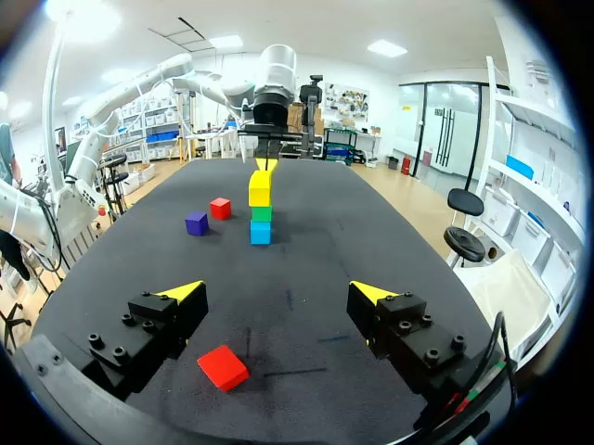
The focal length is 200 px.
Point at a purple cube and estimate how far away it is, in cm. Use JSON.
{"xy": [197, 222], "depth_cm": 30.0}
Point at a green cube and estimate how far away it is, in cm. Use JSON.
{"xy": [261, 213], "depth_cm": 29.9}
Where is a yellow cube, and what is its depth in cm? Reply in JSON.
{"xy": [261, 181], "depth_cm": 30.0}
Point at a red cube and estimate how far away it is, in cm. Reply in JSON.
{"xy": [221, 365], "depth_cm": 11.3}
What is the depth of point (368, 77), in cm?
373.5
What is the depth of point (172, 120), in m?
3.661
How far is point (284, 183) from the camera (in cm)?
56.1
